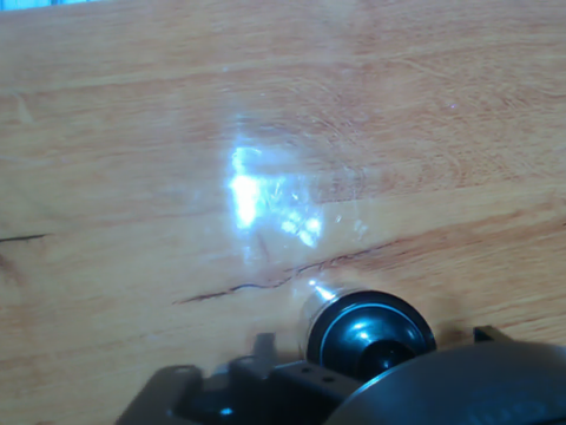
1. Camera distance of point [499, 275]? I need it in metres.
The camera is 0.381 metres from point [499, 275].
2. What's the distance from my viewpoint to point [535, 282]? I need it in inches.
It's roughly 15.0 inches from the lens.
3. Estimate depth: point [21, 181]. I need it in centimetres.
Estimated at 37.9 centimetres.
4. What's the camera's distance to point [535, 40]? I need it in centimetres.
About 39.7 centimetres from the camera.
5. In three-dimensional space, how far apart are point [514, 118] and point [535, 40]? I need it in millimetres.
62 millimetres or so.
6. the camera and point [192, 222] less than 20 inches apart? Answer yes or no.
Yes.
